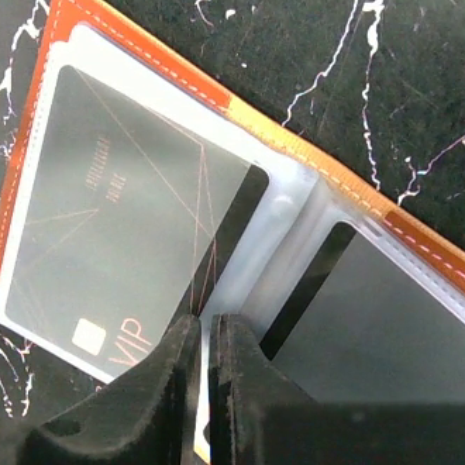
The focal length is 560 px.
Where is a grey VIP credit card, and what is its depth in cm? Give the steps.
Location: (140, 213)
Opposite edges: (32, 190), (212, 289)
Size in pixels = √((212 − 32)² + (289 − 190)²) = 205 px
Physical size ≈ 5.3 cm
Depth = focal length × physical size / size in pixels = 560 × 5.3 / 205 = 14.5 cm
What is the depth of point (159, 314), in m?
0.151
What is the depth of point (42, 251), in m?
0.152
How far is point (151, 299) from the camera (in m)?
0.149
